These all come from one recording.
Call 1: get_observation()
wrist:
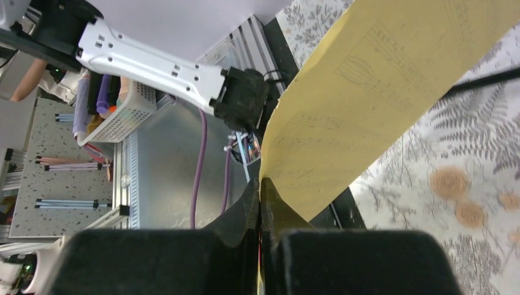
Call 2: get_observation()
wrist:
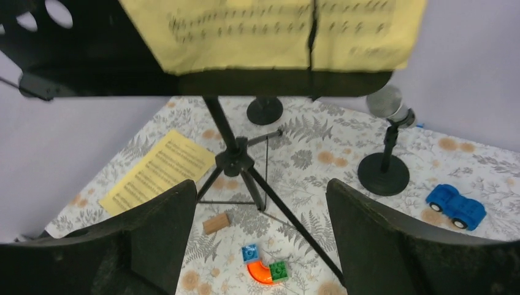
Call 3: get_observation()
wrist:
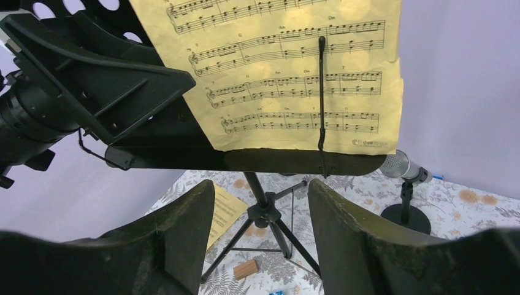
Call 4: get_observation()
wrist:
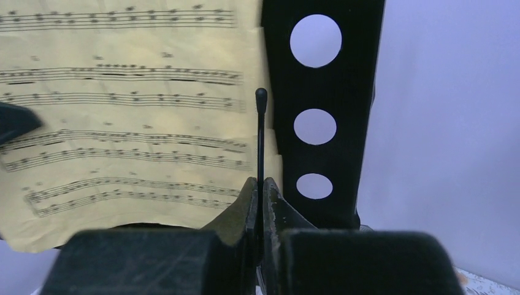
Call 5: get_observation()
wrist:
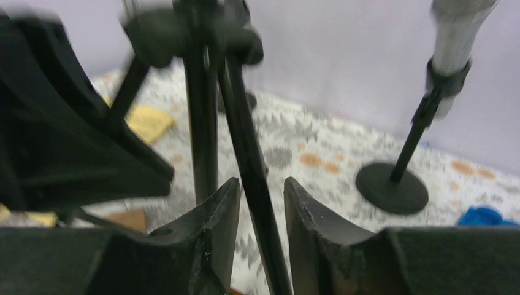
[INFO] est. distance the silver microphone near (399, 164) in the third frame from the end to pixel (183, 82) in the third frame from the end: 36.5 centimeters
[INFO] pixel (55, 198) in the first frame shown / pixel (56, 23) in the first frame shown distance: 186.7 centimeters
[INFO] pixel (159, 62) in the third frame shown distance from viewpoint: 24.8 centimeters
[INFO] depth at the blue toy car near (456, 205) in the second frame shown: 52.1 centimeters
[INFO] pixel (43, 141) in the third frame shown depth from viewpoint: 24.1 centimeters
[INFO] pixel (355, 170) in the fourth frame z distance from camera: 14.8 centimeters
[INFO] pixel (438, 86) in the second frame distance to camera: 57.7 centimeters
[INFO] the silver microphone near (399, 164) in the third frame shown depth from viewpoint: 42.6 centimeters
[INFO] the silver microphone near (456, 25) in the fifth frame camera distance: 23.7 centimeters
